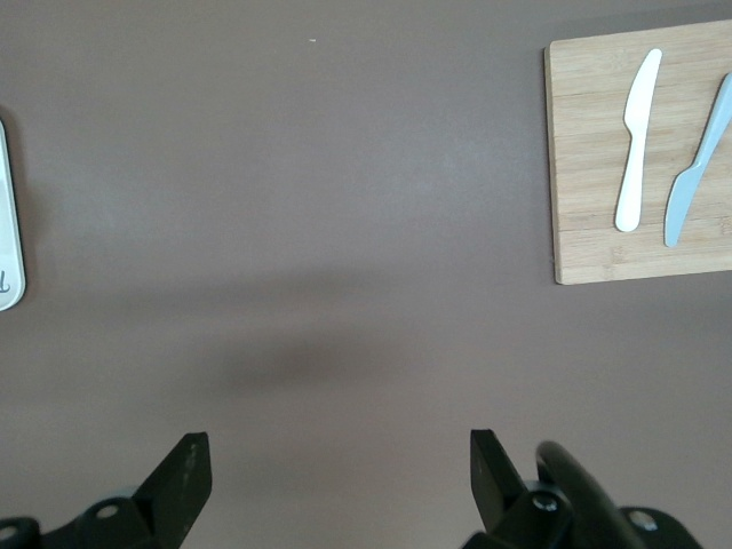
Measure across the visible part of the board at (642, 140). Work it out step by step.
Actual size ~ 23.6 cm
Edge pixels: (637, 32), (649, 276)
Size in the image = sqrt((649 - 637)**2 + (276 - 32)**2) = 244 px
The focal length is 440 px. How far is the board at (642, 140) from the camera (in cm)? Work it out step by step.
Distance from the camera = focal length * actual size / size in the image = 440 * 23.6 / 244 = 42.6 cm
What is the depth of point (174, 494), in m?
0.122
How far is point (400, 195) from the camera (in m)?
0.455
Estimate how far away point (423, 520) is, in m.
0.500
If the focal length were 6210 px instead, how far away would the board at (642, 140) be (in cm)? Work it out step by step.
Distance from the camera = focal length * actual size / size in the image = 6210 * 23.6 / 244 = 600.6 cm
